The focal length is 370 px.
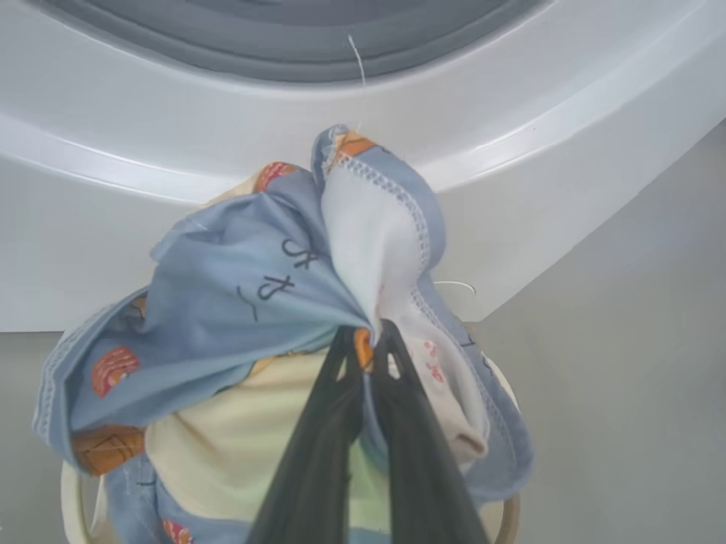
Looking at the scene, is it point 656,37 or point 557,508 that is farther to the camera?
point 557,508

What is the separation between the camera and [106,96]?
17.1cm

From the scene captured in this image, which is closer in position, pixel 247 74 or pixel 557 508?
pixel 247 74

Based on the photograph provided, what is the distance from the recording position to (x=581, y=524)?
387 millimetres

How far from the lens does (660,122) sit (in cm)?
21.7

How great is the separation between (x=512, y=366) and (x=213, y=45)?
441mm

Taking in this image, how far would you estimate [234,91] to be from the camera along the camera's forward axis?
0.592ft

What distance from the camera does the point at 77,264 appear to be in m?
0.25

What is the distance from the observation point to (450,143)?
227mm

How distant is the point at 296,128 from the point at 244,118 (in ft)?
0.09

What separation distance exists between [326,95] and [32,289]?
24.9 centimetres

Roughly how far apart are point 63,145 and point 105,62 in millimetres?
54

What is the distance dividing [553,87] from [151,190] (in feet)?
0.78

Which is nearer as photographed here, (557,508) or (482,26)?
(482,26)

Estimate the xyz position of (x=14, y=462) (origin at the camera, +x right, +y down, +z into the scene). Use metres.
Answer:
(-0.294, 0.162, 0.314)

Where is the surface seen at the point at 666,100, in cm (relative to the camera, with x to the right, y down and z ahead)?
(17.5, -9.9, 20.1)

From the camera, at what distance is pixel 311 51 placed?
177mm

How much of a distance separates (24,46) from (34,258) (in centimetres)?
13.9

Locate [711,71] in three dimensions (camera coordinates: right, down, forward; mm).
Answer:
(191, -110, 186)

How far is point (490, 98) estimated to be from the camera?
0.669 feet

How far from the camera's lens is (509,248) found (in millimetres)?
325
